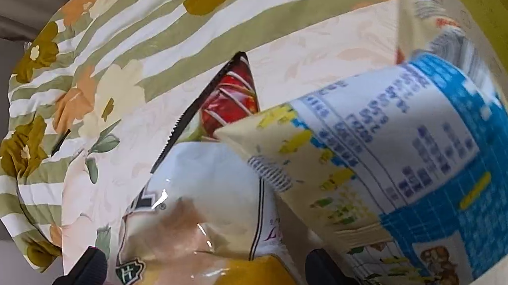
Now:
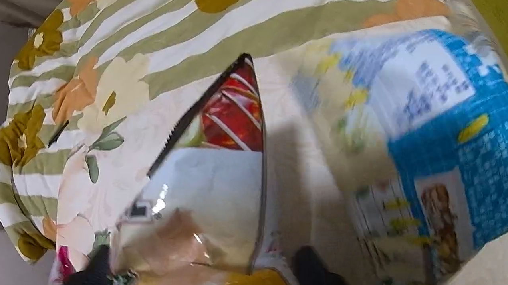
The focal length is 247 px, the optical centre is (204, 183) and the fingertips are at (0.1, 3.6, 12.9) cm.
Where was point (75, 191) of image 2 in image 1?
[77, 193]
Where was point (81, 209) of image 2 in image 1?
[83, 209]
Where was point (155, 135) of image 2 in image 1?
[147, 133]
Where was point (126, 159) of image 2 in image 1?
[123, 157]
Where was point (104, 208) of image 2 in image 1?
[104, 205]
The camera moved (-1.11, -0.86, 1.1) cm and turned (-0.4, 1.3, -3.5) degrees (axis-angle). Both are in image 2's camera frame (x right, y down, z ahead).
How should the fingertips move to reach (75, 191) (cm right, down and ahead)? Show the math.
In image 1: (77, 193)
Lens distortion: too large to triangulate
Depth by eye ≈ 23.4 cm
Right of the camera ≈ -13.6 cm
Down from the camera ≈ 0.9 cm
Offset = (right, down, depth) − fingertips = (-13.6, 0.9, 23.4) − (0.1, 3.6, 12.9) = (-13.7, -2.7, 10.5) cm
Between the fingers? no
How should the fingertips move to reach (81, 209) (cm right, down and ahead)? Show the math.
In image 1: (83, 209)
Lens distortion: too large to triangulate
Depth by eye ≈ 22.3 cm
Right of the camera ≈ -12.3 cm
Down from the camera ≈ 2.6 cm
Offset = (right, down, depth) − fingertips = (-12.3, 2.6, 22.3) − (0.1, 3.6, 12.9) = (-12.4, -1.0, 9.4) cm
Between the fingers? no
